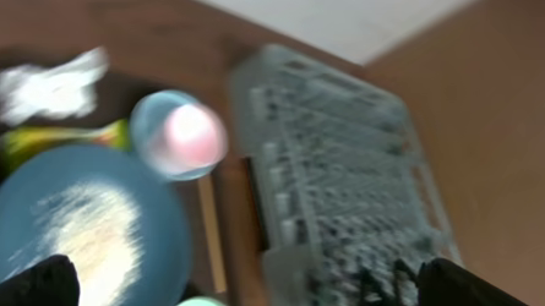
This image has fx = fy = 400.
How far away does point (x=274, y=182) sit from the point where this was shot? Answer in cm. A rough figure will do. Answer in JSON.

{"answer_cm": 59}

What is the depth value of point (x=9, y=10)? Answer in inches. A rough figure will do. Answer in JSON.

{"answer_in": 18}

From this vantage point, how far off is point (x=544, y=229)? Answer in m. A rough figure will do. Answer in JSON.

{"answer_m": 0.85}

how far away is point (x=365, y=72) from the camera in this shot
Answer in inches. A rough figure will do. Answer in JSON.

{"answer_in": 44}

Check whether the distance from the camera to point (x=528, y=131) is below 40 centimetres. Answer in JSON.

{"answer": false}

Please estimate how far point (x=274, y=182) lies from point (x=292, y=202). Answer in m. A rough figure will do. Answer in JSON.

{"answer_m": 0.04}

